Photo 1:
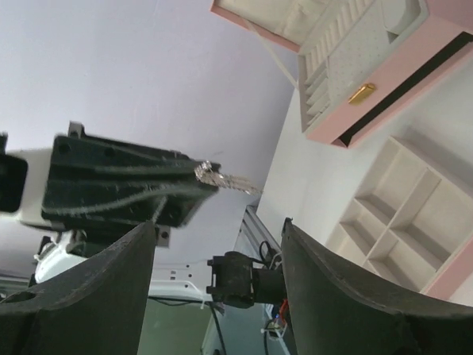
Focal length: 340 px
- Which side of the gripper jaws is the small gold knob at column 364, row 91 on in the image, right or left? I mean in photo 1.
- right
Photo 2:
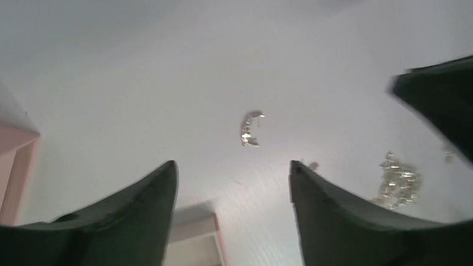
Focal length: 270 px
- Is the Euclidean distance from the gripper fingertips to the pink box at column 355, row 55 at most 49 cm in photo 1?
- yes
